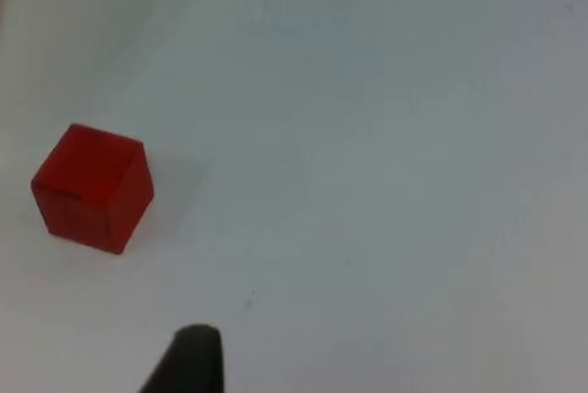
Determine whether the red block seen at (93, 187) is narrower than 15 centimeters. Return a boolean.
true
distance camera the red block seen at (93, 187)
0.428 meters or so.
